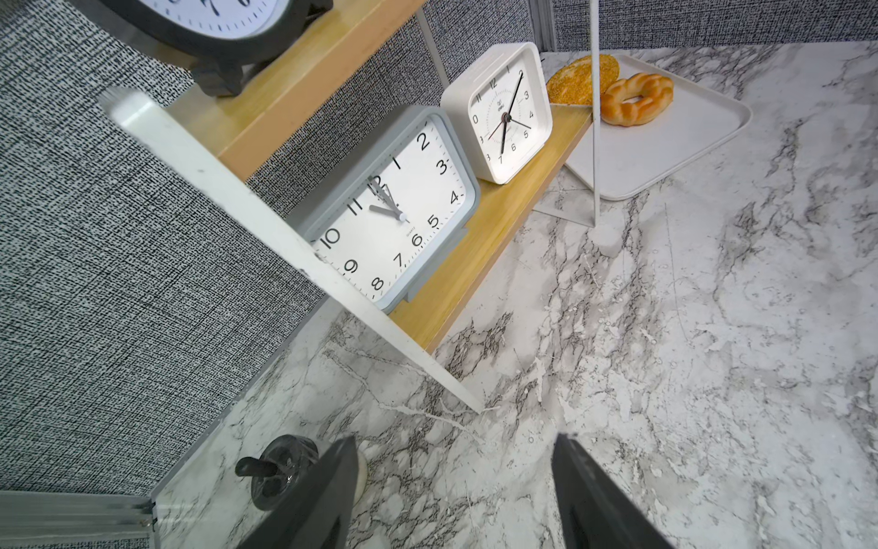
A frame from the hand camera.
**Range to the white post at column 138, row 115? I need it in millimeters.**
About 87 mm.

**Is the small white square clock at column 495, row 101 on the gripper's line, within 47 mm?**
No.

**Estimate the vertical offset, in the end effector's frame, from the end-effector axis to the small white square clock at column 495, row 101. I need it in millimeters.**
Up: 96 mm.

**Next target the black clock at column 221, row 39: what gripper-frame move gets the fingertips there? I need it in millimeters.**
Left: 105 mm; up: 117 mm; forward: 111 mm.

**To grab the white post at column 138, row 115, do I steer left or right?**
Left.

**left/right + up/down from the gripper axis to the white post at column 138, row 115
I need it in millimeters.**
Left: 89 mm; up: 88 mm.

